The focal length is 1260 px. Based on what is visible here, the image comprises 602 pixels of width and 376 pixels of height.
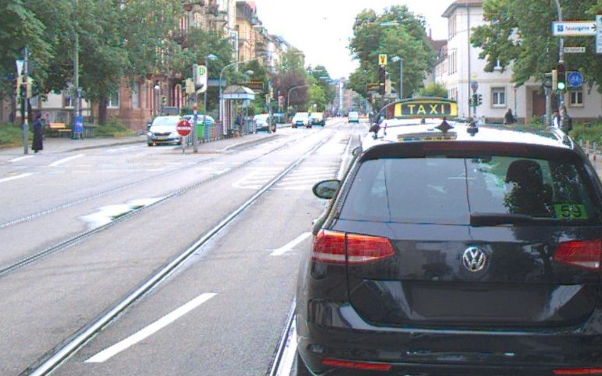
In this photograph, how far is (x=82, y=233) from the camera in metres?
17.1

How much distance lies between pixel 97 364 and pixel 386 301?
111 inches

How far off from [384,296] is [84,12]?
66.0 m

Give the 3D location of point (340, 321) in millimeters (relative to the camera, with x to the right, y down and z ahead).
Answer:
(188, 594, 5962)

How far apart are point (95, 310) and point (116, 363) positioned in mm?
2362

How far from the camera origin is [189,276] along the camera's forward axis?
40.5 feet

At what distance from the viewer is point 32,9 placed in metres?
64.9

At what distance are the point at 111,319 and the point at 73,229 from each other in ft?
26.1

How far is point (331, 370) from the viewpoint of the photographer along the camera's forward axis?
5.86m

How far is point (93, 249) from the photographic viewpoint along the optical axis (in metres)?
15.0

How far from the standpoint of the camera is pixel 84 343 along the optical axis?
29.1 ft

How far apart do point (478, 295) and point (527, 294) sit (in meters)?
0.23

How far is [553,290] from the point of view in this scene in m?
5.70

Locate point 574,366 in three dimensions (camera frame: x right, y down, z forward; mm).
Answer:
(1225, 763, 5612)

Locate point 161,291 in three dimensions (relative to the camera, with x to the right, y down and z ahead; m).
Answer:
(-1.20, 0.85, 11.29)

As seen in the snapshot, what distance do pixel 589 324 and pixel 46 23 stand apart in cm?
6288

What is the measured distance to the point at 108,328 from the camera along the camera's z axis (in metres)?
9.53

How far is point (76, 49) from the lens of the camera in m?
69.3
